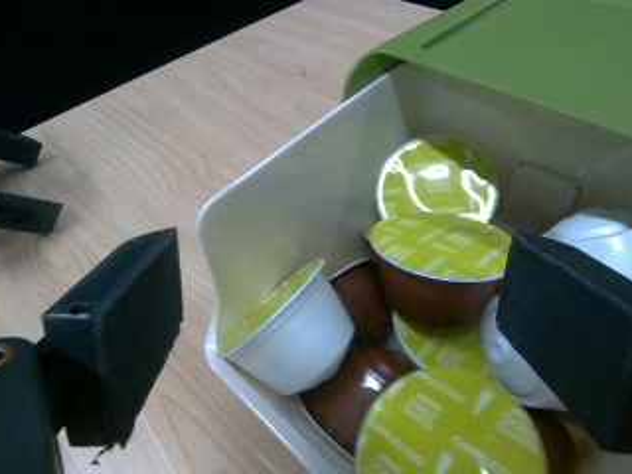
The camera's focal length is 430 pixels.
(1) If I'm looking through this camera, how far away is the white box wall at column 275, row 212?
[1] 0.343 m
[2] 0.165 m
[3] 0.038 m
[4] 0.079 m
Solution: [2] 0.165 m
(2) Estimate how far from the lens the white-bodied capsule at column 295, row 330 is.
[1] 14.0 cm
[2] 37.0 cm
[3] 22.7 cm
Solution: [1] 14.0 cm
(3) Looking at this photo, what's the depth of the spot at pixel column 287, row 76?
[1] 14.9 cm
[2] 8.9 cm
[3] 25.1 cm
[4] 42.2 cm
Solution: [4] 42.2 cm
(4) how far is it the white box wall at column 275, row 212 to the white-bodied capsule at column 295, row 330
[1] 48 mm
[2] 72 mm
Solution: [1] 48 mm
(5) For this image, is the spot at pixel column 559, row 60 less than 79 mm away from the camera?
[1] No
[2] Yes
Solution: [1] No
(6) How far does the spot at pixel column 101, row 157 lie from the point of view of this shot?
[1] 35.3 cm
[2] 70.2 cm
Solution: [1] 35.3 cm
